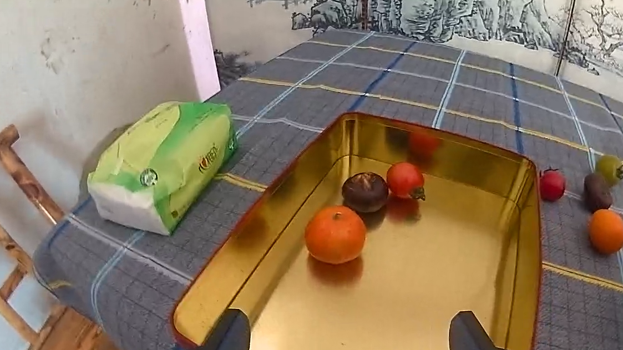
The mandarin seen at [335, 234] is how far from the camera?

0.217 metres

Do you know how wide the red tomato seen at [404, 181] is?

0.029 metres

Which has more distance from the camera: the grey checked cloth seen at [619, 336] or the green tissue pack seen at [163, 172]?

The green tissue pack

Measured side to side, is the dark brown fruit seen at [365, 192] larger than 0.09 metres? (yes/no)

No

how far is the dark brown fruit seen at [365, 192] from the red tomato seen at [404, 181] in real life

0.033 metres

